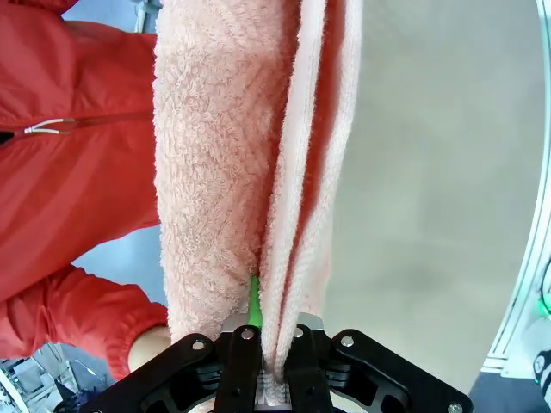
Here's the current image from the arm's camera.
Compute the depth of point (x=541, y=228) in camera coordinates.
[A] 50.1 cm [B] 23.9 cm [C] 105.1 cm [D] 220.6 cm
[A] 50.1 cm
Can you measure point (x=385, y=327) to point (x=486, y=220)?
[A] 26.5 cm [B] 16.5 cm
[A] 26.5 cm
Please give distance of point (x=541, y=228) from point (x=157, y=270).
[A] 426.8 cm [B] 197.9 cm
[B] 197.9 cm
